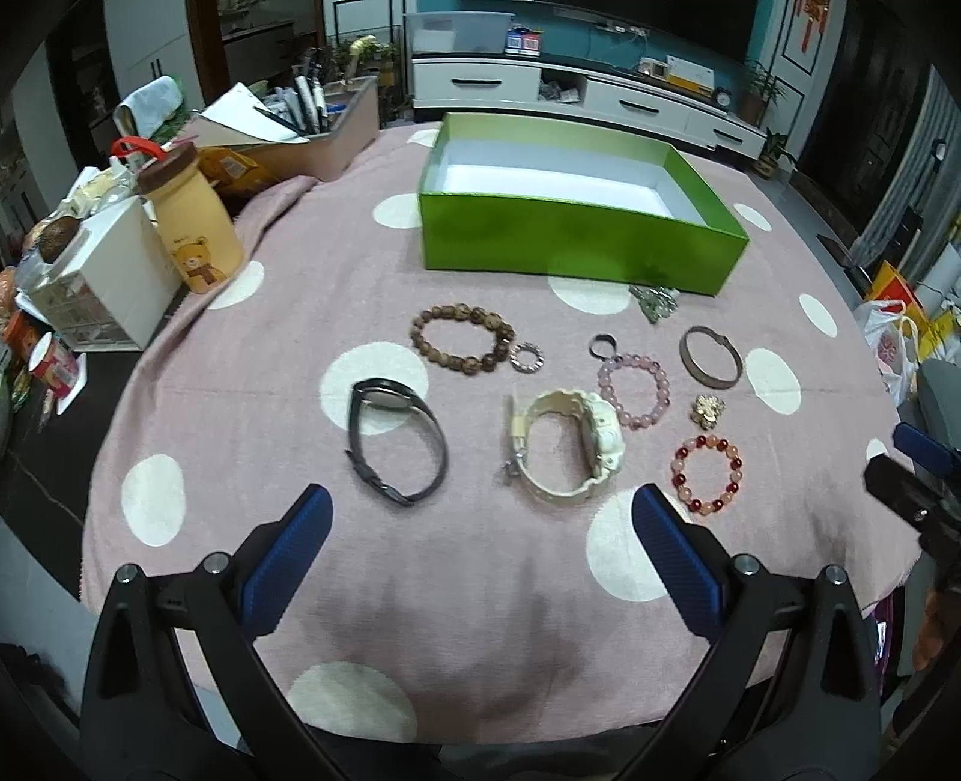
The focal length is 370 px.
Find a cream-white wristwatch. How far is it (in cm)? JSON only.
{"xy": [602, 440], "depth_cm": 17.9}
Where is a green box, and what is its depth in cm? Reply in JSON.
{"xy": [585, 220], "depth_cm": 24.4}
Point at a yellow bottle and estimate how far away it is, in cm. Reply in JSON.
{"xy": [195, 226], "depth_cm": 22.9}
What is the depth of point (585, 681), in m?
0.143
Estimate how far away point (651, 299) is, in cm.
28.1
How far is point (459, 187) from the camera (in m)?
0.367
